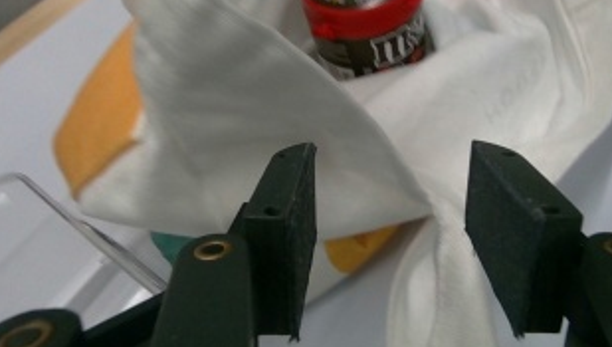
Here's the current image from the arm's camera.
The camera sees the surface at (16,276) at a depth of 0.26 m.
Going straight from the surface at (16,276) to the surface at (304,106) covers 0.22 m.
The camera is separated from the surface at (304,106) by 0.15 m.
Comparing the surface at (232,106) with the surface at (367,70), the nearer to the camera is the surface at (232,106).
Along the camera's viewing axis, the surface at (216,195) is 0.17 m out.
